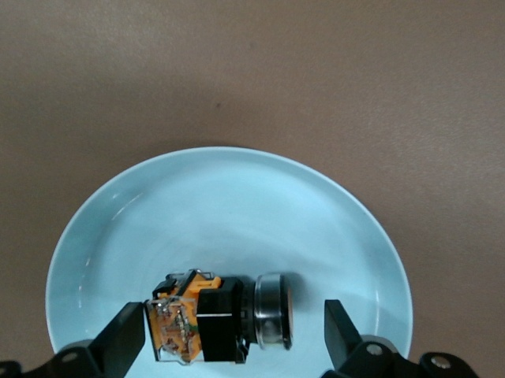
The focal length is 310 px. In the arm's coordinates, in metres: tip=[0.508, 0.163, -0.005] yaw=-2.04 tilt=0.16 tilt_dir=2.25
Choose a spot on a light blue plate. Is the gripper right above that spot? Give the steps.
Light blue plate: pixel (223, 210)
Going straight down, the gripper lands at: (235, 307)
Offset right in the image ≈ -0.005 m
Offset up in the image ≈ 0.054 m
Image right, in the arm's axes = (cos(yaw), sin(yaw)) = (cos(-2.04), sin(-2.04)) = (-0.452, -0.892)
Image up, in the arm's axes = (-sin(yaw), cos(yaw)) = (0.892, -0.452)
Move = offset right * image right + offset up * image up = -0.005 * (-0.452, -0.892) + 0.054 * (0.892, -0.452) = (0.050, -0.020) m
Target = tip + move = (0.508, 0.163) + (0.050, -0.020) = (0.558, 0.143) m
Length of the move = sqrt(0.050^2 + (-0.020)^2) = 0.054 m
Lined up (within 0.02 m)? 0.054 >= 0.02, so no
